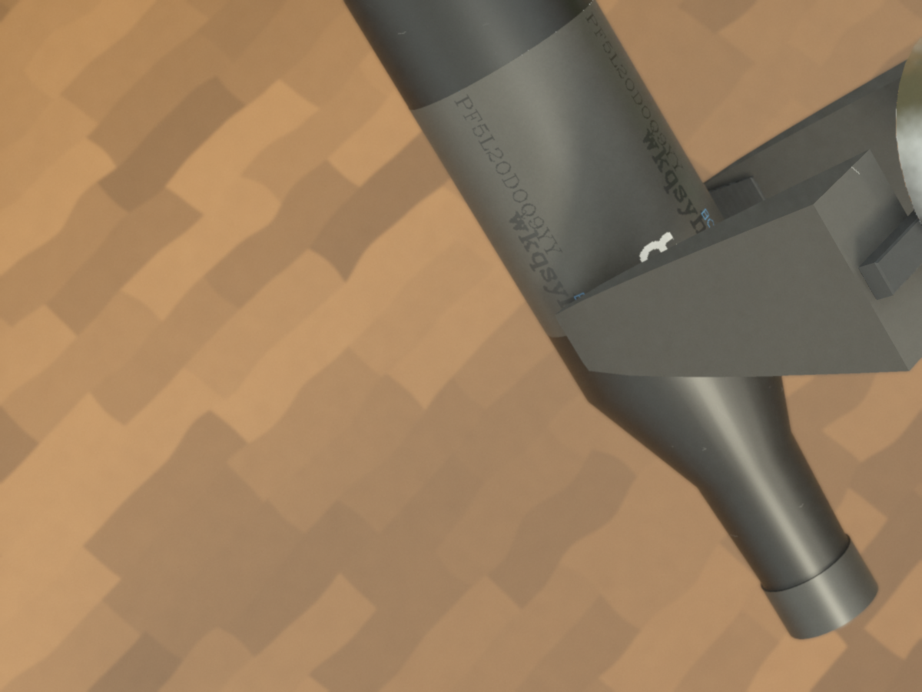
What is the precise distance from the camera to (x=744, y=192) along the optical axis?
69.9 cm

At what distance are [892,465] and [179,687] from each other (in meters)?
0.557

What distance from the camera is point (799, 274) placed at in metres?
0.584

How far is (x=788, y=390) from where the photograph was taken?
1.875 meters

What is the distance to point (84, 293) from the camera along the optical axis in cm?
189.7

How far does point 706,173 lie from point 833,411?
21.7 centimetres

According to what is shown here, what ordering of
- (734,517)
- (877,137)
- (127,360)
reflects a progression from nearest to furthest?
(877,137) < (734,517) < (127,360)

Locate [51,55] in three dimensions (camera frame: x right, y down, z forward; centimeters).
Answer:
(-32.7, -23.2, 196.5)

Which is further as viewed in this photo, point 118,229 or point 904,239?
point 118,229

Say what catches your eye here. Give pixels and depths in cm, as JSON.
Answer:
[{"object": "bottle", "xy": [592, 216], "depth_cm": 66.5}]

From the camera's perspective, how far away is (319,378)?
1.875 metres

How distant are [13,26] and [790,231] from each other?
1481 mm

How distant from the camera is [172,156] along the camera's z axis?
6.354ft

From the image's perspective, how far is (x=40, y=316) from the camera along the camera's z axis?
6.201 ft

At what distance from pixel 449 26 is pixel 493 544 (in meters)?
1.202

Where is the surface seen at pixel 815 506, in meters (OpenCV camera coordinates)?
(0.102, 0.046, 0.706)

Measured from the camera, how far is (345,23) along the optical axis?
6.489 ft

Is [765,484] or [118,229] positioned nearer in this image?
[765,484]
